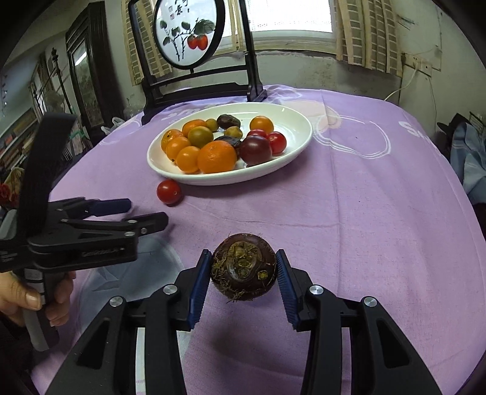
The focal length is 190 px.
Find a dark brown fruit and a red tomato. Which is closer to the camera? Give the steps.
Dark brown fruit: at (243, 269), depth ≈ 10.3 cm
Red tomato: at (169, 192), depth ≈ 19.8 cm
Compare the depths: 10.3 < 19.8
Closer to the camera: dark brown fruit
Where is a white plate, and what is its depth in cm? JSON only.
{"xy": [289, 122], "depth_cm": 29.0}
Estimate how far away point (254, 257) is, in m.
0.106
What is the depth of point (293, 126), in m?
0.279
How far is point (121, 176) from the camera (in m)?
0.285
